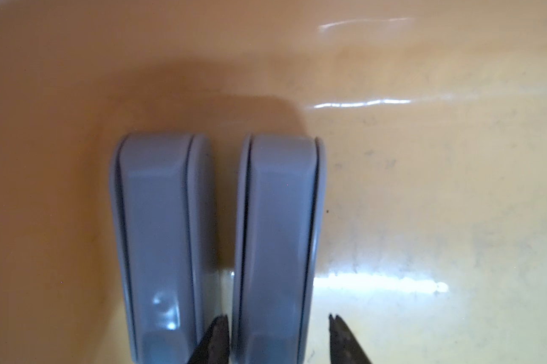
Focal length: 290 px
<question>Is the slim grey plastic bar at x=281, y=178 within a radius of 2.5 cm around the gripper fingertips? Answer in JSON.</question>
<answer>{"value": false}</answer>
